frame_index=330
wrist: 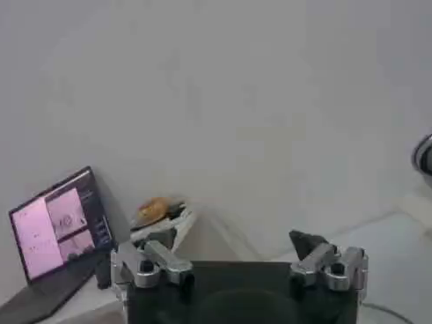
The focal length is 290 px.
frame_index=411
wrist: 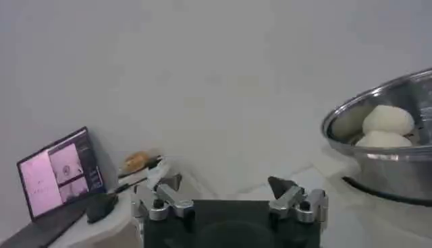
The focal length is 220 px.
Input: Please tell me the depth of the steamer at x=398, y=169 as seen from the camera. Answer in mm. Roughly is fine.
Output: 247 millimetres
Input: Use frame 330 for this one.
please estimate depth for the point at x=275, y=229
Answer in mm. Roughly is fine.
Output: 764 millimetres
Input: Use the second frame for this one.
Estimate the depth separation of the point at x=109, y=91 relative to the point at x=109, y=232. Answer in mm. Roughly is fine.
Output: 310 millimetres
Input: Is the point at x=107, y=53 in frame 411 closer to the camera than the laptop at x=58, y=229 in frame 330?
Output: yes
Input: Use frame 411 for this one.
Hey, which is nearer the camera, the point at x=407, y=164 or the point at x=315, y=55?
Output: the point at x=407, y=164
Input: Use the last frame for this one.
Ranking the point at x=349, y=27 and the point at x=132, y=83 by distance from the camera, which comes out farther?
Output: the point at x=132, y=83
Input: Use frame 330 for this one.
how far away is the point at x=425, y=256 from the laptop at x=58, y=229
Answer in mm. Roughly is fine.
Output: 922 millimetres
